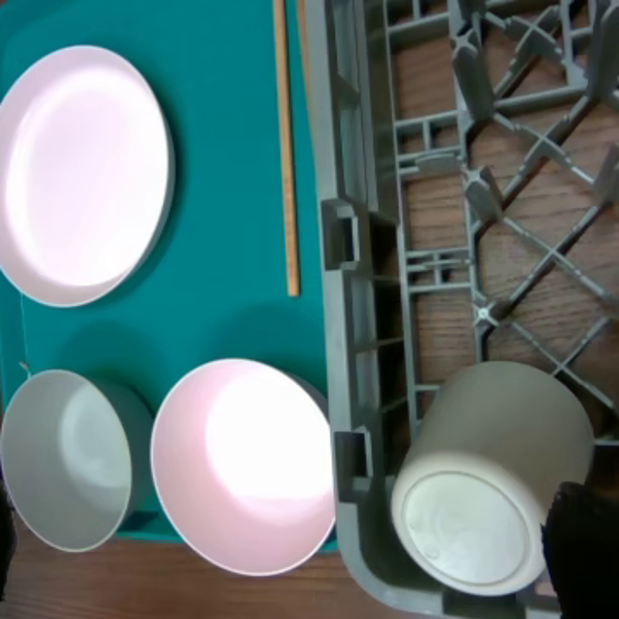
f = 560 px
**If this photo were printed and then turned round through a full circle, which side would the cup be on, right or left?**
Right.

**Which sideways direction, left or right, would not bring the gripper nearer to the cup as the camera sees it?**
Left.

